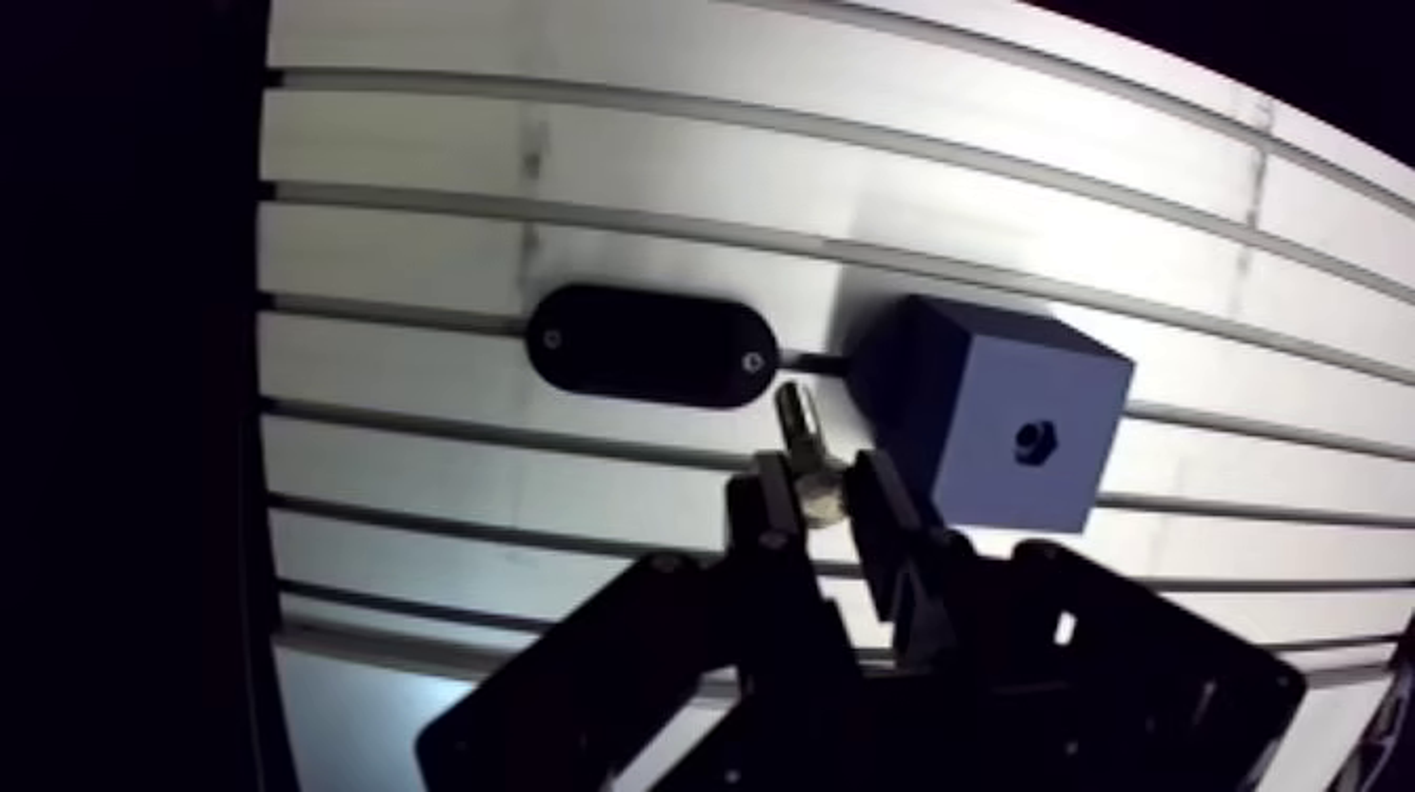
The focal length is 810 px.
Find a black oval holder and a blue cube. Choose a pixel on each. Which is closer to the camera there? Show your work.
Black oval holder: at (651, 346), depth ≈ 32.6 cm
Blue cube: at (999, 411), depth ≈ 27.8 cm
Depths: 27.8 < 32.6
Closer to the camera: blue cube
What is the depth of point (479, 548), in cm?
36.9
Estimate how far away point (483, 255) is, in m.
0.323
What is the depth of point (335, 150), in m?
0.305
